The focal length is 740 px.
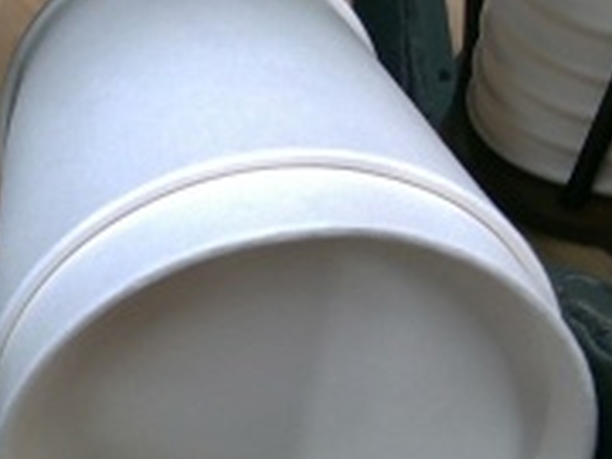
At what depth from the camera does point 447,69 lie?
16.7 cm

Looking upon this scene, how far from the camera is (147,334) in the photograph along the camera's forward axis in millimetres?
66

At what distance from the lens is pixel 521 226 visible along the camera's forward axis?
9.82 inches

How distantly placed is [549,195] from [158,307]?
7.76 inches

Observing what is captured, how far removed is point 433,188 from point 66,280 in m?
0.034

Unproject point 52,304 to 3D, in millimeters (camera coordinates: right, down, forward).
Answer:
(-22, 7, 62)

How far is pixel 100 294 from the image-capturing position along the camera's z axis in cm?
6.0

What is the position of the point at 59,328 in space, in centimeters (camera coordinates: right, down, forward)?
(-2.1, 0.8, 6.0)

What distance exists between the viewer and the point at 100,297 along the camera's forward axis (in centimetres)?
5.9

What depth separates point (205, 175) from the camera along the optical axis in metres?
0.065

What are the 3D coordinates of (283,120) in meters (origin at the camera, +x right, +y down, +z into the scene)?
(-0.002, -0.010, 0.072)

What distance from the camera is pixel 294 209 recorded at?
62 mm

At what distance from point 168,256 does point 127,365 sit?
1.4 centimetres

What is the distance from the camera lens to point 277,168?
66 millimetres

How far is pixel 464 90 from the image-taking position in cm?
26.4
